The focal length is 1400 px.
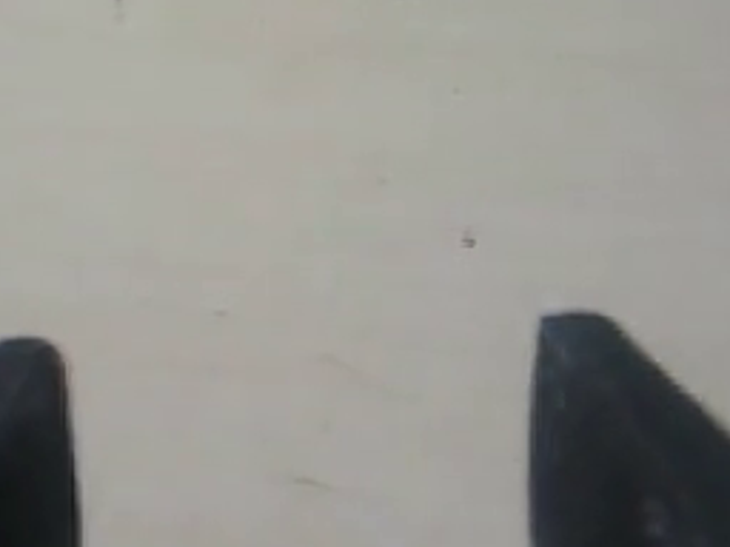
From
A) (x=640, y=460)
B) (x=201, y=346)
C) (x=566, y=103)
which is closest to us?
(x=640, y=460)

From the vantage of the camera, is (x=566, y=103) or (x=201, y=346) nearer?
(x=201, y=346)

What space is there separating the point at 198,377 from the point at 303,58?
15.9 cm

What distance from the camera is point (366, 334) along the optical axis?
0.39m

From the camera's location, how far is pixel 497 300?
1.318ft

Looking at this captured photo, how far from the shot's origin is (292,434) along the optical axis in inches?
14.09

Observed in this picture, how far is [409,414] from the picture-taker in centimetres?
36.7

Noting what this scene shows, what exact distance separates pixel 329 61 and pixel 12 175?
0.12 meters

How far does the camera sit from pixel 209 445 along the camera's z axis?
35.4cm

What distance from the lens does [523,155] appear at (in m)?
0.46

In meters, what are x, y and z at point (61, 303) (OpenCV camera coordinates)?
(-0.083, 0.008, 0.387)

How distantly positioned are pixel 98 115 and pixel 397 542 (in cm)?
18.8

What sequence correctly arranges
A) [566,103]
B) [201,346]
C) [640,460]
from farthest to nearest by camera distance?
[566,103]
[201,346]
[640,460]

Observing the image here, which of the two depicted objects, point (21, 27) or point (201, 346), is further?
point (21, 27)

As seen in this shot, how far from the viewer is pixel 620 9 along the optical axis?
53.2 centimetres

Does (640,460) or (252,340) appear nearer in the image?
(640,460)

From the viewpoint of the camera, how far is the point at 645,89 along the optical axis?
19.30 inches

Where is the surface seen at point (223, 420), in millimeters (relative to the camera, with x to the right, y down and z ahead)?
(-35, 36, 360)

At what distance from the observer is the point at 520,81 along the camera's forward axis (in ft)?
1.60

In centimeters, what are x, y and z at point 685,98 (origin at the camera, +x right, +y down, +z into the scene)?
(11.0, -6.0, 48.7)

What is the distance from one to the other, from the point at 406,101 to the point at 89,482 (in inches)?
7.34

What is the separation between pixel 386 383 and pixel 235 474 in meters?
0.05

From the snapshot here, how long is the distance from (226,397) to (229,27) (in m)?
0.18
